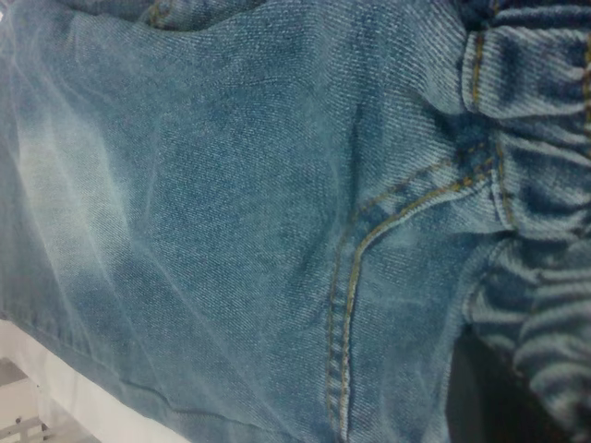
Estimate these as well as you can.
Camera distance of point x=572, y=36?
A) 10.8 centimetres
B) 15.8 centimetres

A

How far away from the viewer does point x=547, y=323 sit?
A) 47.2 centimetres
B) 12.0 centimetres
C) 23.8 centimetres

B

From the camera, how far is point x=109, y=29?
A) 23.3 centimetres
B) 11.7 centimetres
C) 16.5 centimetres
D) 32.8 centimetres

A

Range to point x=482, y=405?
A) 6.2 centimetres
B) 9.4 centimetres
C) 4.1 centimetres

B

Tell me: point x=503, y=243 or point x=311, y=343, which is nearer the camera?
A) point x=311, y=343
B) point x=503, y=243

B

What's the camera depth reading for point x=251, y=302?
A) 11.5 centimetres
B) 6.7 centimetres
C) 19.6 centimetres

C

